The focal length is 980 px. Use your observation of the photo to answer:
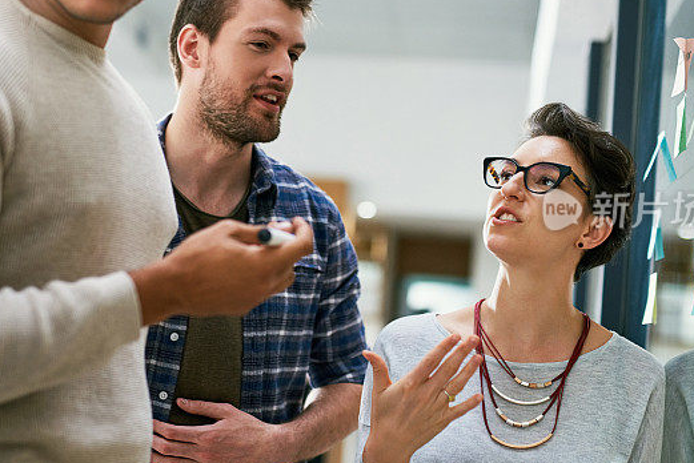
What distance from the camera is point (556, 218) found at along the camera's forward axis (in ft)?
5.05

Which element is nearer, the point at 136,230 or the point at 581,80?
the point at 136,230

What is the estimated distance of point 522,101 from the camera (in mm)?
6392

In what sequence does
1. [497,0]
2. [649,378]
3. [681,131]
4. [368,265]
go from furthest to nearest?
[368,265] → [497,0] → [681,131] → [649,378]

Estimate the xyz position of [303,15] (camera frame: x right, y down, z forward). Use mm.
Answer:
(-75, -371, 1675)

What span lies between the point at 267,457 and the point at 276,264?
29.6 inches

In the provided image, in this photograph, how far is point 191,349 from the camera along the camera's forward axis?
5.23ft

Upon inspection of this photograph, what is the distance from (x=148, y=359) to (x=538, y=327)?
24.3 inches

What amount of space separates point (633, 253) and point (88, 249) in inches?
56.7

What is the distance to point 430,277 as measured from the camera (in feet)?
31.8

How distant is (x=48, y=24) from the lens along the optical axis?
36.5 inches

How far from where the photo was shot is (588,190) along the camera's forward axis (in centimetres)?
156

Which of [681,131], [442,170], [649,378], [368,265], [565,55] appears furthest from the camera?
[368,265]

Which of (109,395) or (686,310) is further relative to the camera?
(686,310)

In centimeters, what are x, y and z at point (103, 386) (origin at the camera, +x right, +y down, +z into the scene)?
(-23, 15, 94)

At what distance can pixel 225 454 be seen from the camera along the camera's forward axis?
60.5 inches

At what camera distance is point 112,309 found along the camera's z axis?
2.76ft

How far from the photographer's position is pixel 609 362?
5.05ft

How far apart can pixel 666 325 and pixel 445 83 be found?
470 cm

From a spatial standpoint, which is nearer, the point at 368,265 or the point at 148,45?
the point at 148,45

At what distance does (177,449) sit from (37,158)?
0.77 m

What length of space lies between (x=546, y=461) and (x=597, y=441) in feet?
0.27

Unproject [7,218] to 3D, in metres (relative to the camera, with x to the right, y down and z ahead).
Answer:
(-0.31, -0.01, 0.87)
